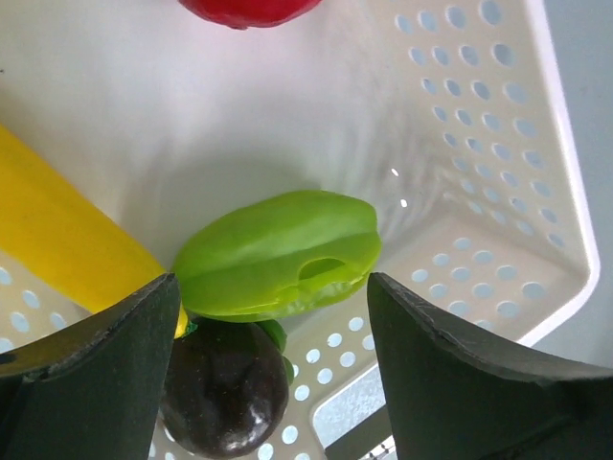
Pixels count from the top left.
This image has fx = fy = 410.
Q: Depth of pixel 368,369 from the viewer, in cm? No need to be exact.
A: 20 cm
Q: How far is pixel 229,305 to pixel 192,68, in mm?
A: 100 mm
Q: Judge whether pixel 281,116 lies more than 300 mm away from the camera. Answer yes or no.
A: no
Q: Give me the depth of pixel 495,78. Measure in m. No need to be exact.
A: 0.15 m
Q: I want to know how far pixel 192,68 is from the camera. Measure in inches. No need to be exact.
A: 7 in
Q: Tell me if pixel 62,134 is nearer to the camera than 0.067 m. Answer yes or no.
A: no
